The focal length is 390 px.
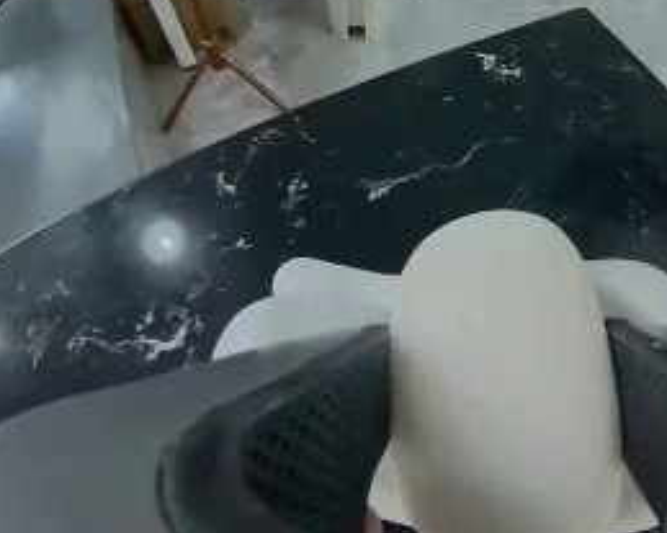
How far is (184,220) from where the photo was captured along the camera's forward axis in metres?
0.196

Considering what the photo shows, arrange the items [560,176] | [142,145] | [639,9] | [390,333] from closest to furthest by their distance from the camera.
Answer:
[390,333] < [560,176] < [142,145] < [639,9]

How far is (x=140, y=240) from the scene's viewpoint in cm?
19.6

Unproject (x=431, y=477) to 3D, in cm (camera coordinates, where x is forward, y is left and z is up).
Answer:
(8.9, -1.9, -4.9)

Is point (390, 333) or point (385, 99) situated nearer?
point (390, 333)

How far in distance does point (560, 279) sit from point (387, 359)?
0.045 metres

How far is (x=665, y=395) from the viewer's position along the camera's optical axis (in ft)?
0.191

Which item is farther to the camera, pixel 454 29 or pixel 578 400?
pixel 454 29

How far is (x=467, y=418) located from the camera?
0.272 feet

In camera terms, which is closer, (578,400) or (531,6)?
(578,400)

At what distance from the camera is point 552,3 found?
1.240 m

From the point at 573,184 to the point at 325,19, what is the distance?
4.571 feet

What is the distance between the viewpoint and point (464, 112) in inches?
7.63

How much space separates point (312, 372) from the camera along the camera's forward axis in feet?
0.255

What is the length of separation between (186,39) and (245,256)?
4.190 ft

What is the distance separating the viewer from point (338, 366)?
0.265ft

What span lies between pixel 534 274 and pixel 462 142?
0.411 feet

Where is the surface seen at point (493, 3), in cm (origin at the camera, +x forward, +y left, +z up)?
(125.5, -59.6, 107.0)

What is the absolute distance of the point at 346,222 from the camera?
0.188 m

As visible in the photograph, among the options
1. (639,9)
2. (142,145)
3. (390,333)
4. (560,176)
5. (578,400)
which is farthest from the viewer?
(639,9)

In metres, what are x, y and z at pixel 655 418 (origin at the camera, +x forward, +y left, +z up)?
(0.062, -0.059, -0.036)

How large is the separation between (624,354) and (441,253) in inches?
1.97

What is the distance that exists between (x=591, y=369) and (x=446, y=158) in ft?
0.454
